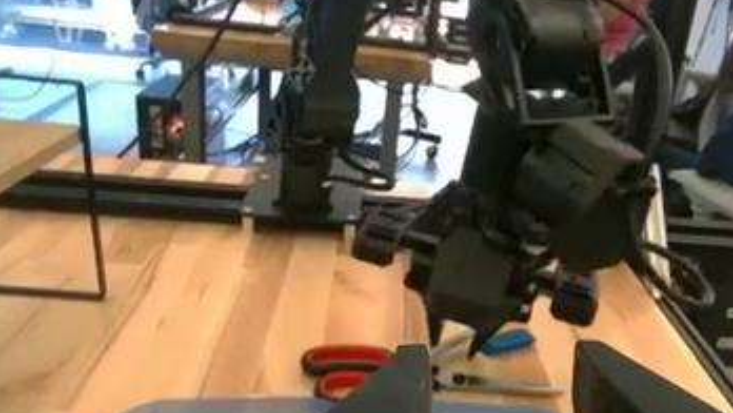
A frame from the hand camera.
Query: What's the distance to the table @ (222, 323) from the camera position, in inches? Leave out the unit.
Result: 22.4
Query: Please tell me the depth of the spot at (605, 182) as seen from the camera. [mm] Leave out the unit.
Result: 375
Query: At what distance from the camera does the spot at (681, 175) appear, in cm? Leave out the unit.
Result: 164.4
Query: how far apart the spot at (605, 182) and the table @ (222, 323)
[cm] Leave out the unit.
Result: 33.7
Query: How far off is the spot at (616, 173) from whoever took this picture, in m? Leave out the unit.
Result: 0.373
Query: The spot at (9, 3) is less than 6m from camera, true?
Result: yes
